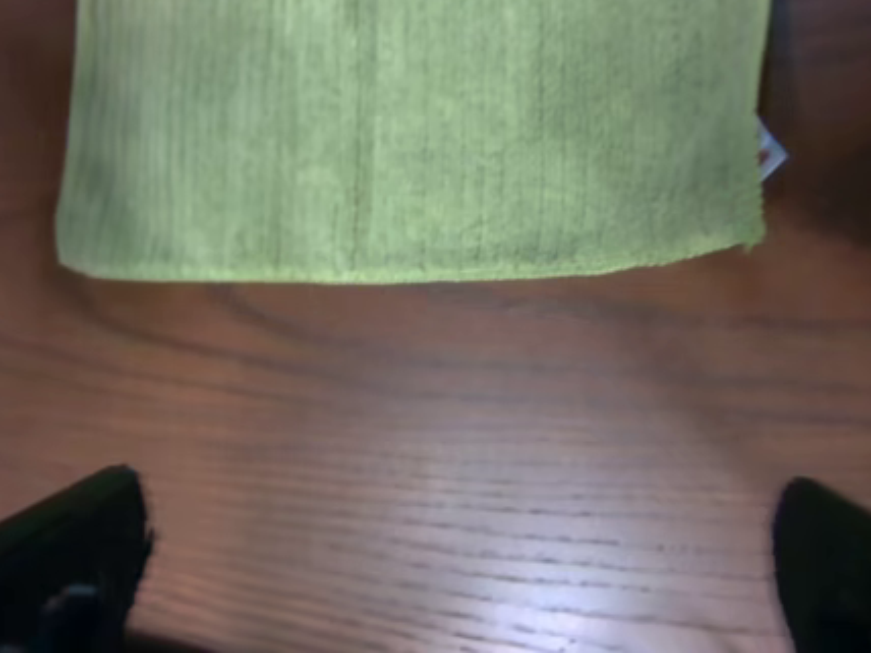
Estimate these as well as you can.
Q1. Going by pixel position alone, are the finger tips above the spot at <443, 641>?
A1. yes

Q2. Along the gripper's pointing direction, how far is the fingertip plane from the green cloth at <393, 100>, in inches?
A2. 7.3 in

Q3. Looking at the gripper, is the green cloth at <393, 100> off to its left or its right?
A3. left

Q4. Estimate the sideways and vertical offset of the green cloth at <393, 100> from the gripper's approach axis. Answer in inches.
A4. 1.0 in to the left / 1.2 in up

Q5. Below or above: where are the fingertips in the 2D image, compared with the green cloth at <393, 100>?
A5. below

